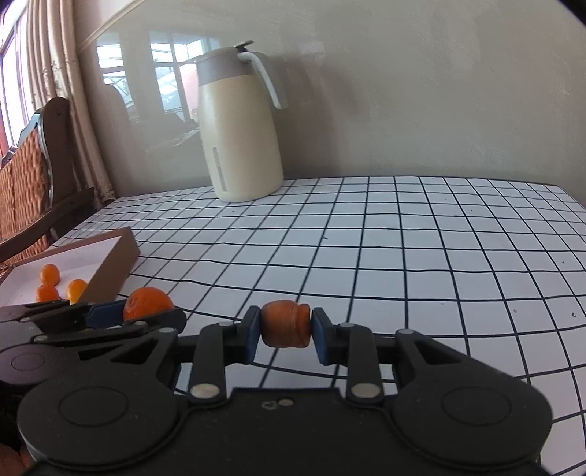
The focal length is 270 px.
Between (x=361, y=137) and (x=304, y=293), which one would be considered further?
(x=361, y=137)

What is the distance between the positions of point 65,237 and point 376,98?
772mm

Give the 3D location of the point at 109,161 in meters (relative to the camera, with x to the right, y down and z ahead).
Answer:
(-0.565, -0.281, 0.699)

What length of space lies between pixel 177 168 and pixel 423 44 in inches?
24.40

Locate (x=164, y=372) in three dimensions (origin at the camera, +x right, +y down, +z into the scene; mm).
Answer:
(-35, 35, 67)

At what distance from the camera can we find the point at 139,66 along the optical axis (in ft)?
1.659

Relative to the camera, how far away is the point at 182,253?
13.72 inches

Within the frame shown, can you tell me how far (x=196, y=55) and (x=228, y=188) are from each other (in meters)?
0.337

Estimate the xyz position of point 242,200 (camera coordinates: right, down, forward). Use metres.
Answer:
(-0.078, -0.085, 0.461)

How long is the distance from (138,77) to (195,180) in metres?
0.338

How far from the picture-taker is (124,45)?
479 mm

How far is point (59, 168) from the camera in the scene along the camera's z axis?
1.908 feet

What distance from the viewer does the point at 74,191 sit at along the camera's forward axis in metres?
0.650

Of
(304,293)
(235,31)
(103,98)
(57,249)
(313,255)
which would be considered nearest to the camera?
(304,293)

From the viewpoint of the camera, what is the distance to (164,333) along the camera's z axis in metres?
0.085

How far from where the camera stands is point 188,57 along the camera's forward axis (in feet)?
1.546

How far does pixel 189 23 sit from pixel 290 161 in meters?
0.411

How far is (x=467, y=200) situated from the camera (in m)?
0.342

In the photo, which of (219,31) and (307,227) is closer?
(307,227)

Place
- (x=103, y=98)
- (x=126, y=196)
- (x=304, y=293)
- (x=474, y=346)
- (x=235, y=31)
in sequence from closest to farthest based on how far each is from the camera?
1. (x=474, y=346)
2. (x=304, y=293)
3. (x=235, y=31)
4. (x=103, y=98)
5. (x=126, y=196)

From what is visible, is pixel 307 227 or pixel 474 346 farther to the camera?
pixel 307 227

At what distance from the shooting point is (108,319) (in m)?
0.168

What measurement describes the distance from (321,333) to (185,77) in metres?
0.629
